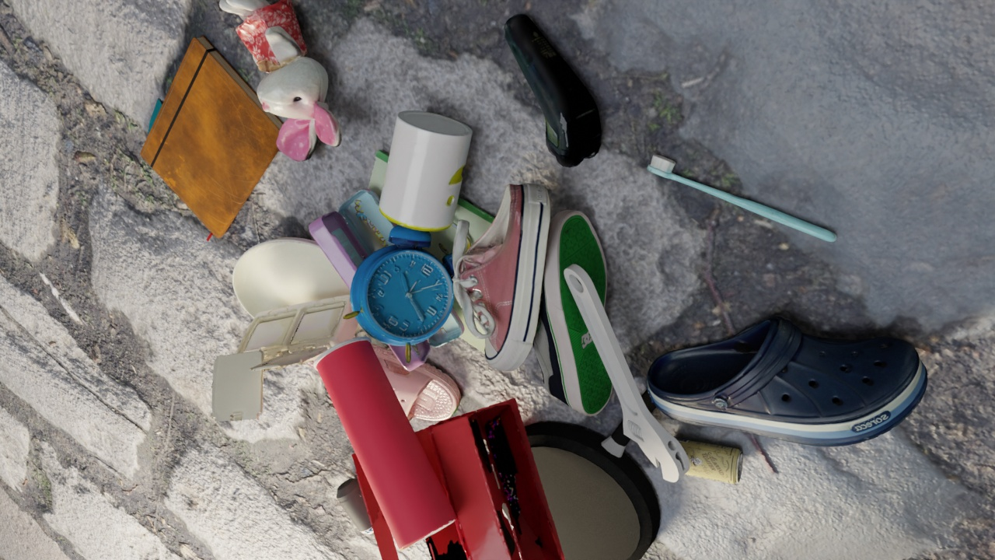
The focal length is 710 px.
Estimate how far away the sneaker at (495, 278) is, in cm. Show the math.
Edge pixels: (520, 184), (497, 370)
Real span parallel to the image plane ≈ 19.6 cm
Span in pixels = √((520 - 497)² + (370 - 184)²) = 187 px
Distance from the camera = focal length × real span / span in pixels = 710 × 19.6 / 187 = 74.4 cm
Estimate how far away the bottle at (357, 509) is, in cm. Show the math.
Edge pixels: (348, 479), (367, 535)
Real span parallel to the image plane ≈ 9.4 cm
Span in pixels = √((367 - 348)² + (535 - 479)²) = 59 px
Distance from the camera = focal length × real span / span in pixels = 710 × 9.4 / 59 = 113.1 cm
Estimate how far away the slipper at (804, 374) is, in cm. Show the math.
Edge pixels: (657, 358), (918, 404)
Real span parallel to the image plane ≈ 24.9 cm
Span in pixels = √((918 - 657)² + (404 - 358)²) = 265 px
Distance from the camera = focal length × real span / span in pixels = 710 × 24.9 / 265 = 66.7 cm
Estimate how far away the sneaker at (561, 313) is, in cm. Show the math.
Edge pixels: (566, 210), (575, 410)
Real span parallel to the image plane ≈ 21.7 cm
Span in pixels = √((575 - 566)² + (410 - 210)²) = 200 px
Distance from the camera = focal length × real span / span in pixels = 710 × 21.7 / 200 = 77.0 cm
